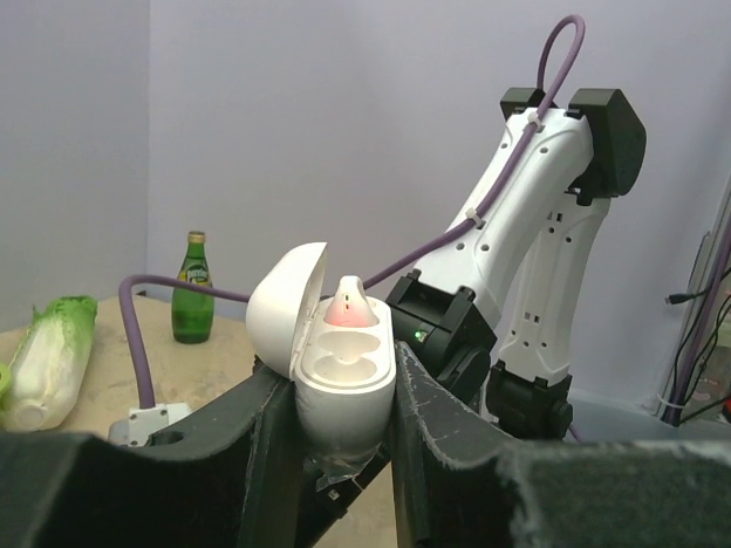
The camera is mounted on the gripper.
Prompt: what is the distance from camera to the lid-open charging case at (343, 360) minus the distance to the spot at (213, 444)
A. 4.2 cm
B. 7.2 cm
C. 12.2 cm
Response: A.

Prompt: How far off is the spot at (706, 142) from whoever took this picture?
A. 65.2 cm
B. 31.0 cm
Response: A.

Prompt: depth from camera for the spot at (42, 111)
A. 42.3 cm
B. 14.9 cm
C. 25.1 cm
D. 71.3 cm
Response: D.

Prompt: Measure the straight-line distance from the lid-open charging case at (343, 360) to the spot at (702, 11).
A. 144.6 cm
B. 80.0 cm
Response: B.

